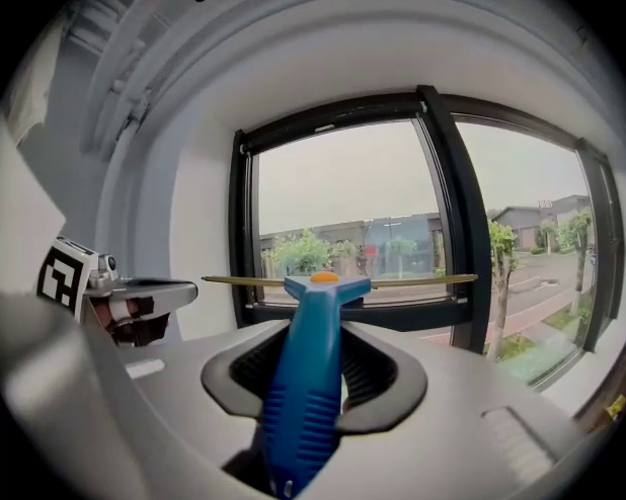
Question: The surface at (x=233, y=146) is how far from the camera, in cm? Digits only.
Answer: 62.7

Question: If I'm looking through this camera, how far away is the surface at (x=367, y=306), in cm? Digits only.
Answer: 48.2

Question: Could you estimate how far the surface at (x=292, y=261) is from the camera, in cm? Digits only.
Answer: 66.1

